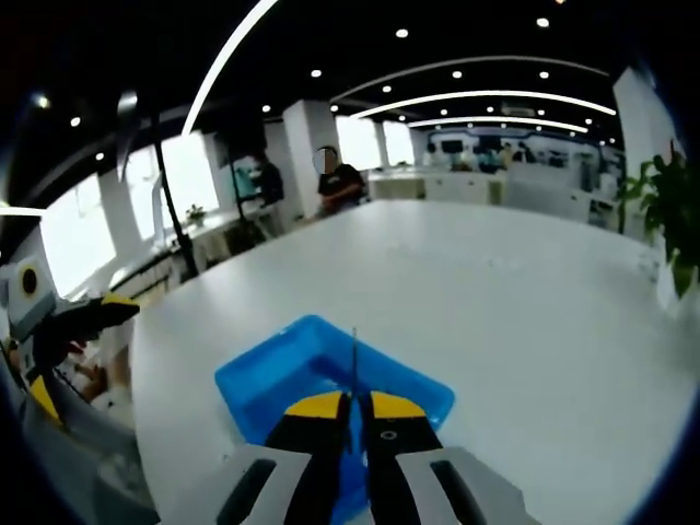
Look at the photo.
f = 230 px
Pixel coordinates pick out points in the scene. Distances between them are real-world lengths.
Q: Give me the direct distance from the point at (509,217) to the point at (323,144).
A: 350.6cm
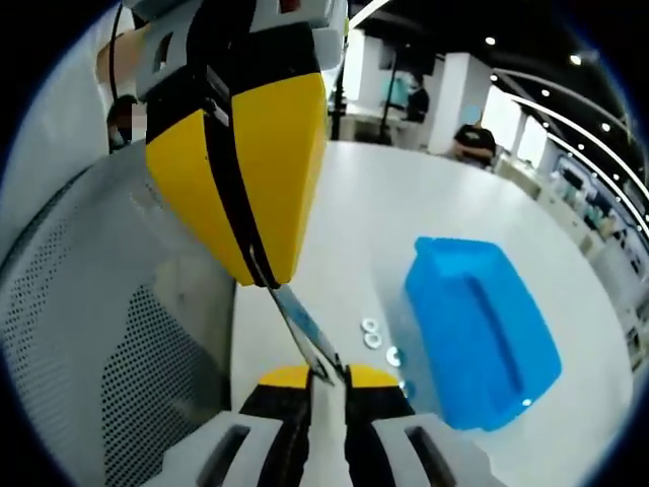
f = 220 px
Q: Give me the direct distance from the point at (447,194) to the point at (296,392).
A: 48.1cm
